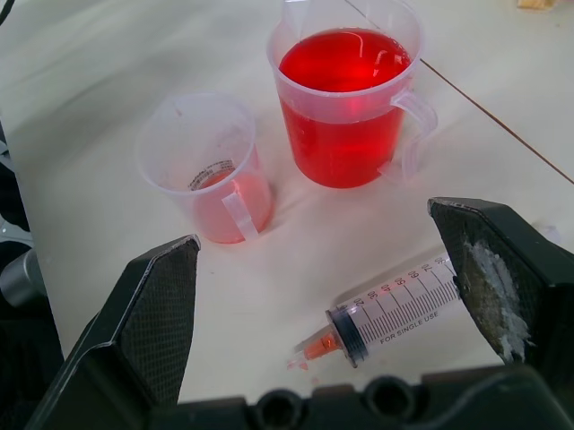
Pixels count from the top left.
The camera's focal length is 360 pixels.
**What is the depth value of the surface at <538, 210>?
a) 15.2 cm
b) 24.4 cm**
b)

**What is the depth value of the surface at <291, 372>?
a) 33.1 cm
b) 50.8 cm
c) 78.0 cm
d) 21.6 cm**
d)

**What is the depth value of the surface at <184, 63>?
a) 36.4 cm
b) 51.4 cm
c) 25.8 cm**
a)

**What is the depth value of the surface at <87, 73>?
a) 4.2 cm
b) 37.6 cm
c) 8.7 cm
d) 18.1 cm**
b)

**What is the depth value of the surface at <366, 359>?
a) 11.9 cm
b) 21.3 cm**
b)

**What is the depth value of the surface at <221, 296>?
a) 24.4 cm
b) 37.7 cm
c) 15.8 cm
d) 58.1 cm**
a)

